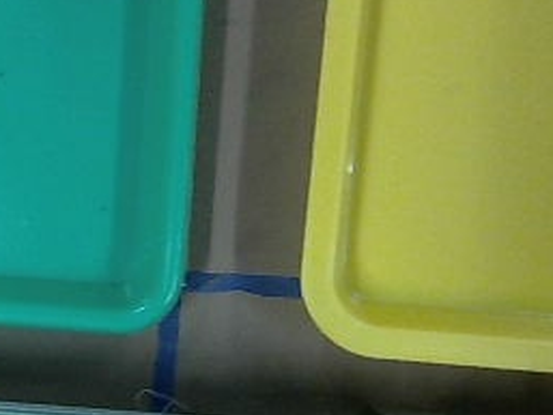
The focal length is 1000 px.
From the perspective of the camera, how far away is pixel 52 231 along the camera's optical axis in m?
0.453

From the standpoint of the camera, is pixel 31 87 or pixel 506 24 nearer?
pixel 31 87

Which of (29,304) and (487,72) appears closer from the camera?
(29,304)

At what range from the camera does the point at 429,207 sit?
479mm

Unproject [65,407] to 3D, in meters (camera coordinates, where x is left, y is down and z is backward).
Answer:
(0.090, 0.086, -0.418)

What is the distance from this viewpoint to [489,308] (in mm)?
484

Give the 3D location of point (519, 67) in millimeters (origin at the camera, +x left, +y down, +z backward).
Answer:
(-110, -63, -486)

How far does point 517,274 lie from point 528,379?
2.01 inches

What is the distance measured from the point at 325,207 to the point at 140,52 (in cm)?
10.9

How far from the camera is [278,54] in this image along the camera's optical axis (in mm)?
470

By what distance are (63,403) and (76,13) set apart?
0.179 meters

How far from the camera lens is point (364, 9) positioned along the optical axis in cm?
45.9

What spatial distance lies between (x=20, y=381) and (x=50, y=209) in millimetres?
82

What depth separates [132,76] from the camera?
1.501ft

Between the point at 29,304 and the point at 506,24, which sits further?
the point at 506,24

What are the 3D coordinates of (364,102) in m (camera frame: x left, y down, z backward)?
(-0.039, -0.047, -0.474)

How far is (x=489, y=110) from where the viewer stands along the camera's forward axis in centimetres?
48.4

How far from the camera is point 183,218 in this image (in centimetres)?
43.8

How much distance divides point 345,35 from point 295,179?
6.9cm

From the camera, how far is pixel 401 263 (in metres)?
0.478
